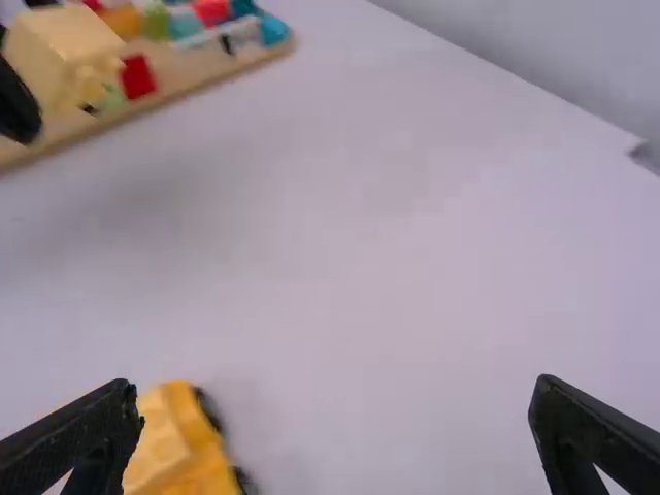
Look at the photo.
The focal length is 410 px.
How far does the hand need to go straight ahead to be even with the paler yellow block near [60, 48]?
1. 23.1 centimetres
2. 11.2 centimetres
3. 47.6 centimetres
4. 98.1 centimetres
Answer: 2
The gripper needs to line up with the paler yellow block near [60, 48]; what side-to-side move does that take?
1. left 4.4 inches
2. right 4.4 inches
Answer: 1
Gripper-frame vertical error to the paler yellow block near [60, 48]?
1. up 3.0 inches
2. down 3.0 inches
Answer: 1
